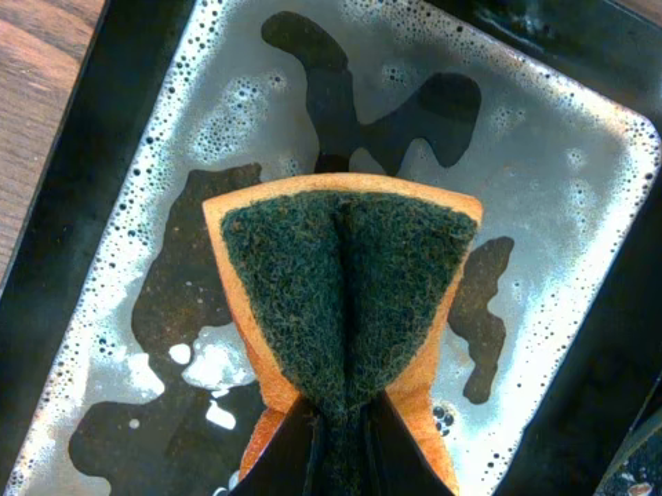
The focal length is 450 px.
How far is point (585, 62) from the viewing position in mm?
148

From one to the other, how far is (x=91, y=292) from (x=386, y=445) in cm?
13.0

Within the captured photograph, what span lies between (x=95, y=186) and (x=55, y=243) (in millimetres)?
21

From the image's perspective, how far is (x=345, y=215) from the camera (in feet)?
0.30

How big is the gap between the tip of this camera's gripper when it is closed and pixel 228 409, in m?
0.09

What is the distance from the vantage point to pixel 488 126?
0.16 metres

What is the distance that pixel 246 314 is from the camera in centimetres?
9.0

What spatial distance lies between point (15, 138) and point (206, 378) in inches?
4.18

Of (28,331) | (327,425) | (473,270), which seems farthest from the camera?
(473,270)

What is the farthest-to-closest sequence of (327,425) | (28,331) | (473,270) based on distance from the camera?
(473,270)
(28,331)
(327,425)

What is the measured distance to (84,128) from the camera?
0.12m

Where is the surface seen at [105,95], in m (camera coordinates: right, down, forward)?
(-0.063, -0.043, 0.127)

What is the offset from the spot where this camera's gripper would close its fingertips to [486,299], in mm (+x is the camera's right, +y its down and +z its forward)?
(57, -15, 71)

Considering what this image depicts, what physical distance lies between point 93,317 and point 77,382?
0.03 m

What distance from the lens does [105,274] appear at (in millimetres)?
157

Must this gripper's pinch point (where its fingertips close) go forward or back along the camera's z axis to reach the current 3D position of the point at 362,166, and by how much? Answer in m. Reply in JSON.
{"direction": "forward", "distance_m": 0.062}

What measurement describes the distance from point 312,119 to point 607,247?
11.9cm

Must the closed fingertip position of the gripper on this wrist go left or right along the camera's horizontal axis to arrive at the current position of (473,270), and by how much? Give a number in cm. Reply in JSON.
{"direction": "right", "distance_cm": 5.1}

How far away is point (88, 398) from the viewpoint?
0.536 ft

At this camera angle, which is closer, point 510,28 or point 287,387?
point 287,387

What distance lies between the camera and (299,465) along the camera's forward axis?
0.06 metres

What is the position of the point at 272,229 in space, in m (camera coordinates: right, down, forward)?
(-0.011, -0.004, 0.088)

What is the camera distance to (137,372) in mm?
163

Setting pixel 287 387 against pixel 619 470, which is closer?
pixel 287 387

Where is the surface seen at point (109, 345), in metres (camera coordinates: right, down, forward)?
(-0.079, 0.035, 0.161)
